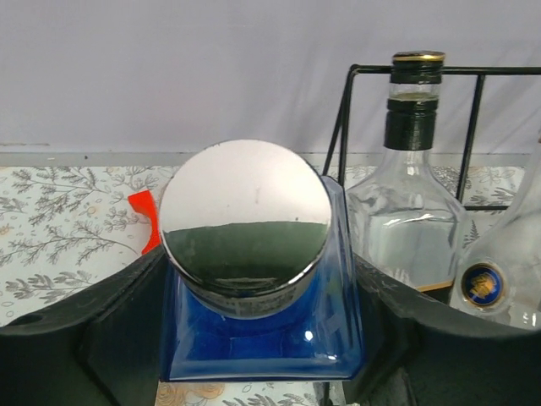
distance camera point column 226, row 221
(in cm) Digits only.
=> 8.8
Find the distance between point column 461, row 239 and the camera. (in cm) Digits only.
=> 23.2
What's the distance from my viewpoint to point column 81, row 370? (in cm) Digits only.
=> 6.3
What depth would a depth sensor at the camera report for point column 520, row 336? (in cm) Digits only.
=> 4.5
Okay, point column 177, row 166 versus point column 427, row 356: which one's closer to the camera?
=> point column 427, row 356
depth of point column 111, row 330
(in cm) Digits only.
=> 7.6
